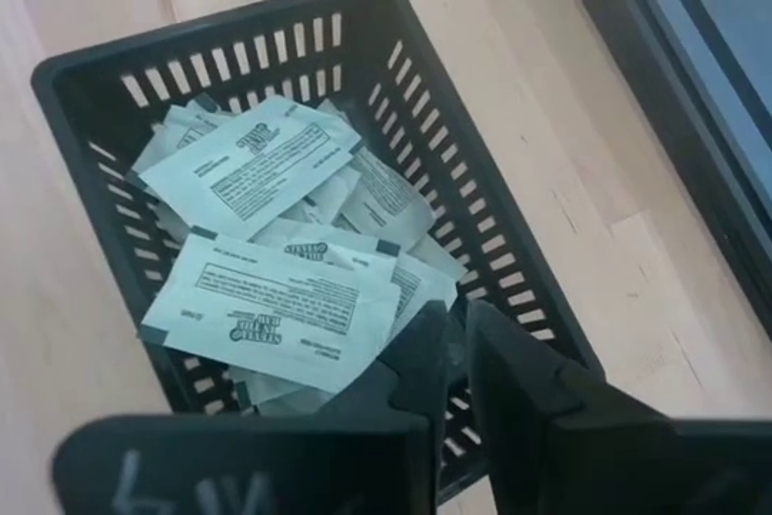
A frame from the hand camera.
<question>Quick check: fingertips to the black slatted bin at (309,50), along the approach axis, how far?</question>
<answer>Around 8.5 centimetres to go.</answer>
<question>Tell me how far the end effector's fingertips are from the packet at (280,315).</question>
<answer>5.3 centimetres in a straight line.</answer>
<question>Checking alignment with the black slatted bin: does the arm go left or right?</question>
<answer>For the black slatted bin, it's left.</answer>
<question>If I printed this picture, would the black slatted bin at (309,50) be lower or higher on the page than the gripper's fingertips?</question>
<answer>The black slatted bin at (309,50) is higher in the picture.</answer>
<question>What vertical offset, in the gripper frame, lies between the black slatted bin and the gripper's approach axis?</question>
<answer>Moving 6.6 centimetres up aligns it.</answer>
